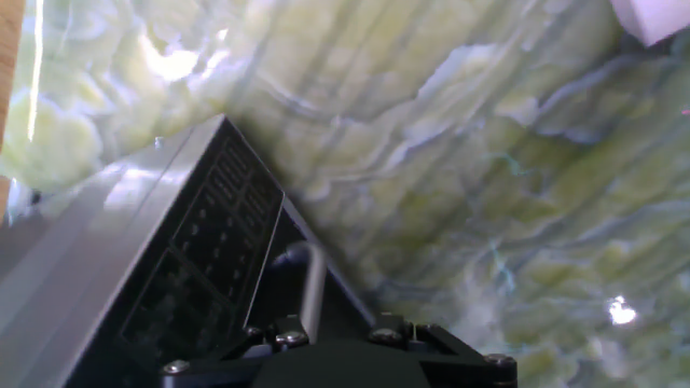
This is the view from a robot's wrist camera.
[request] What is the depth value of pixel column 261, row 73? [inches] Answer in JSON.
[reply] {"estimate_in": 14.0}
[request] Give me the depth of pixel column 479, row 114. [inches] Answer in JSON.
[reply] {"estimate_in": 14.1}
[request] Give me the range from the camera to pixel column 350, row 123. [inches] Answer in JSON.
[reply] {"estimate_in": 14.6}
